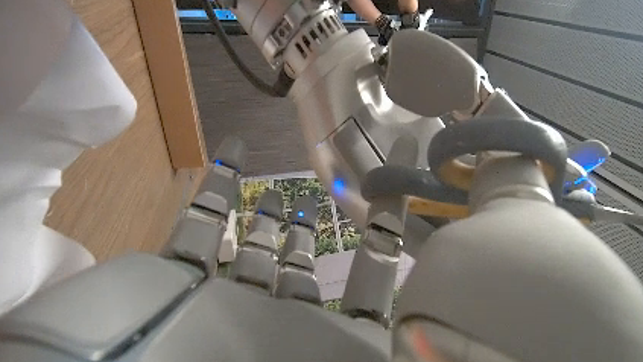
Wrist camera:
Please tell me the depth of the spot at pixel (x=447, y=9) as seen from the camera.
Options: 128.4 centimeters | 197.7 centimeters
197.7 centimeters
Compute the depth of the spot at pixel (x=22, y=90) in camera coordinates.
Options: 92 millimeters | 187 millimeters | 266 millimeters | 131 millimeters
187 millimeters
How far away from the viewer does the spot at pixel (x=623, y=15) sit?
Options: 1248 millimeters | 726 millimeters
1248 millimeters
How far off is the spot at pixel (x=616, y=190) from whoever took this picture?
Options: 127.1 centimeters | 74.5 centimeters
127.1 centimeters
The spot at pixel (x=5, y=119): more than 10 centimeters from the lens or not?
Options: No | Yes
Yes
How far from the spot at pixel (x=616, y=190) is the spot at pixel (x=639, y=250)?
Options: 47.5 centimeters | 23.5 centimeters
23.5 centimeters
